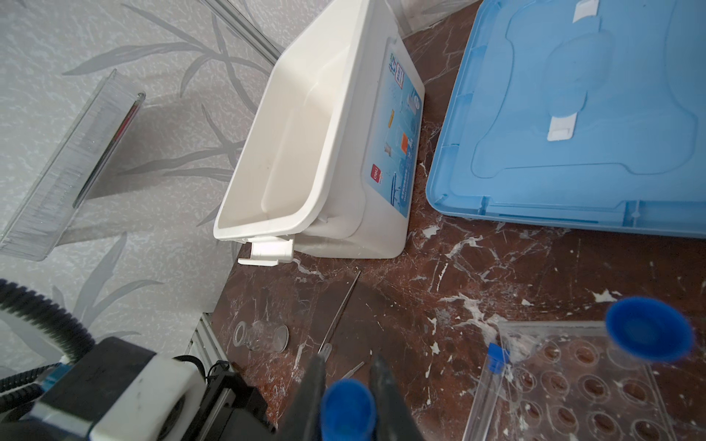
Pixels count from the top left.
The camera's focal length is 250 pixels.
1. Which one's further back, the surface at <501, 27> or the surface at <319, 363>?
I'd go with the surface at <501, 27>.
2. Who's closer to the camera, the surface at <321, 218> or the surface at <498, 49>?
The surface at <321, 218> is in front.
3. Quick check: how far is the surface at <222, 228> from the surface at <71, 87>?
approx 50.7 centimetres
